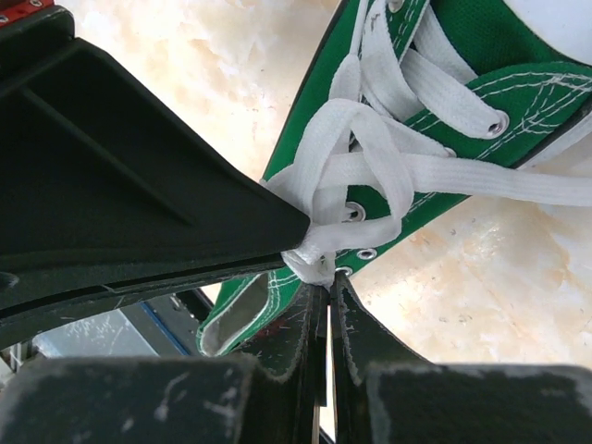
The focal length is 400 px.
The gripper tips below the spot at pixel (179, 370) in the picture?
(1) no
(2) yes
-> (1)
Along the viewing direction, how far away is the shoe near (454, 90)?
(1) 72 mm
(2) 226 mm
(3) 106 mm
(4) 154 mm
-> (3)
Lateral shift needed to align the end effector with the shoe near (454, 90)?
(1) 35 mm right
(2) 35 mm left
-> (1)
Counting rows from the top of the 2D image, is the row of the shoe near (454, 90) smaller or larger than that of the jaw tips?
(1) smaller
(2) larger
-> (1)
